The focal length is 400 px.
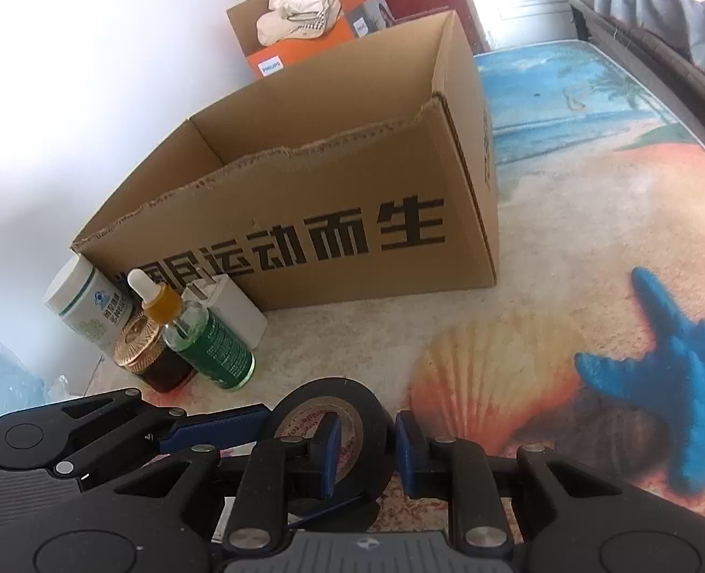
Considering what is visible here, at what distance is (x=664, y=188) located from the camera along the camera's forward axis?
7.84 inches

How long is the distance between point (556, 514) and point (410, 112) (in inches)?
13.93

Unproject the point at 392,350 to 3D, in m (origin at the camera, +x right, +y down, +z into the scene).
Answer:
(0.021, 0.033, 0.210)

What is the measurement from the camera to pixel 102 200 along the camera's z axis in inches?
33.93

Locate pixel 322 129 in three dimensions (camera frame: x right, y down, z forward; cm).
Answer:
(-3.0, -15.7, 38.2)

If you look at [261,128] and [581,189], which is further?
[261,128]

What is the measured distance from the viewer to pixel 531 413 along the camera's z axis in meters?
0.154

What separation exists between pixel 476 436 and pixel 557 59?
1.475 ft

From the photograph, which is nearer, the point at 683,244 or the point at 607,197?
the point at 683,244

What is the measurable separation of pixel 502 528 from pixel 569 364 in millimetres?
128

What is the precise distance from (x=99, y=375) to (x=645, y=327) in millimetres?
441

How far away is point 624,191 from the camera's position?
212 millimetres

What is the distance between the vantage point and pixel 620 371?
0.146m

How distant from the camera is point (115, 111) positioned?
88.6cm

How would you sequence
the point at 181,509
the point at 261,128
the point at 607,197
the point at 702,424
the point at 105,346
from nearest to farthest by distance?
1. the point at 181,509
2. the point at 702,424
3. the point at 607,197
4. the point at 105,346
5. the point at 261,128

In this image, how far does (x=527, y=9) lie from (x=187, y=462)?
2.094 meters

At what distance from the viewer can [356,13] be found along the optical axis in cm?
110.4

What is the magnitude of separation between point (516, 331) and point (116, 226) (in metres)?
0.250

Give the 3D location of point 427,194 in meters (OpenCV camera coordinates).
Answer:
(0.032, -0.040, 0.169)

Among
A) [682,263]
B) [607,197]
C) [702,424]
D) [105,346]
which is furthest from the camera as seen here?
[105,346]

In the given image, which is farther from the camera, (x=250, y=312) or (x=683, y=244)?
(x=250, y=312)

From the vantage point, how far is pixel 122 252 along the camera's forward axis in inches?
10.22

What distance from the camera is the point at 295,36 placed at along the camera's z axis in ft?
3.712
